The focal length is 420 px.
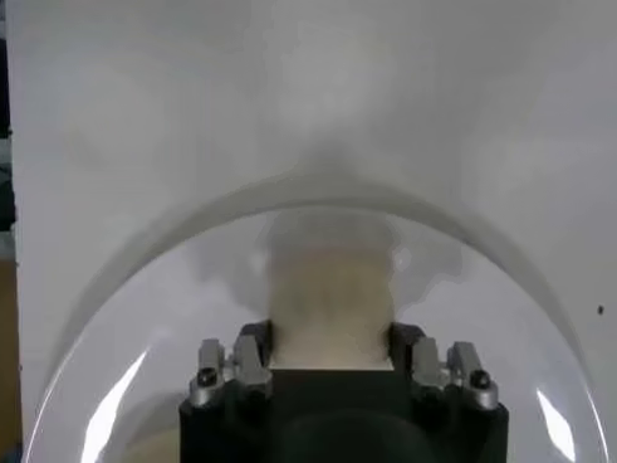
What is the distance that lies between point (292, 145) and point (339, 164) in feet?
0.10

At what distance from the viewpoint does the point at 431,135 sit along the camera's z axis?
24.9 cm

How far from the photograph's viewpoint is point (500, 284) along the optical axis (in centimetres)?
23.7

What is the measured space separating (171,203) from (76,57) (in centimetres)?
10.6

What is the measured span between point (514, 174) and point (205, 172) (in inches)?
7.28

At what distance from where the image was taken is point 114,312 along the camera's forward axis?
230 millimetres

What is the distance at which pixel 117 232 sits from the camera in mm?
246

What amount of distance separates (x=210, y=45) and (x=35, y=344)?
205 millimetres

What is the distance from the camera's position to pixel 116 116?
249 millimetres

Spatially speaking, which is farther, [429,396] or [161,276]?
[161,276]

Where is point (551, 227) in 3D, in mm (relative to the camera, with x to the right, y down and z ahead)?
(146, -3, 249)

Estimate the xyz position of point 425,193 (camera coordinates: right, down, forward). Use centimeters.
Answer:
(6.9, -2.3, 24.8)

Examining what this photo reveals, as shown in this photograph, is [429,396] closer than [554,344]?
Yes

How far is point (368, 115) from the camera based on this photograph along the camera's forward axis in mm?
249

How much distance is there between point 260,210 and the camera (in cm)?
24.6

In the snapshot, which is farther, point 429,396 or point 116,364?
point 116,364

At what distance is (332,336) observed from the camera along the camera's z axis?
0.721 ft

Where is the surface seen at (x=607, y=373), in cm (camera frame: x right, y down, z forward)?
(17.9, 8.5, 24.6)

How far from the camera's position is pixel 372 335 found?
221mm

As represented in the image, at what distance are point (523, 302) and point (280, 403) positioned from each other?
0.534 feet

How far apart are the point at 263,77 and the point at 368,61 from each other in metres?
0.06
